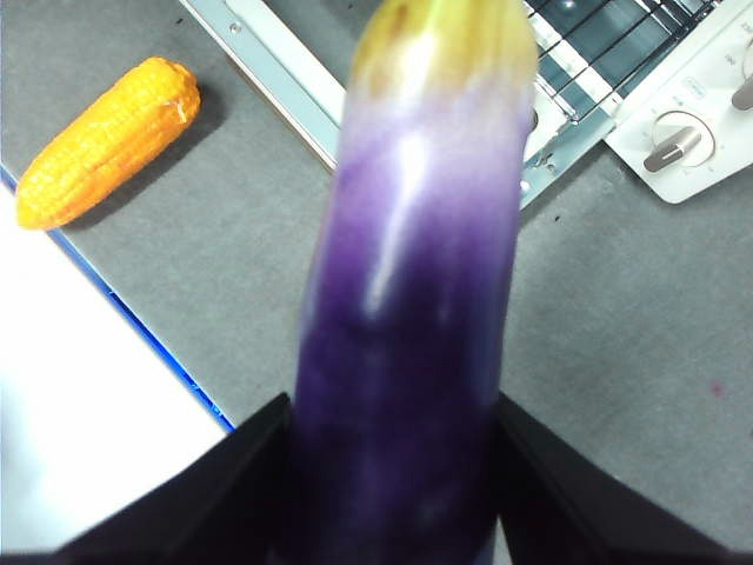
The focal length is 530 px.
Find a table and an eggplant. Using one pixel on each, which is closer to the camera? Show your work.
Table: pixel (612, 353), depth ≈ 36.3 cm
Eggplant: pixel (412, 258), depth ≈ 8.8 cm
Compare the depths: 8.8 < 36.3
Answer: eggplant
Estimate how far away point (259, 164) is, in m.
0.365
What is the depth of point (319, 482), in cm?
9.0
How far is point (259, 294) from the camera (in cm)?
34.7
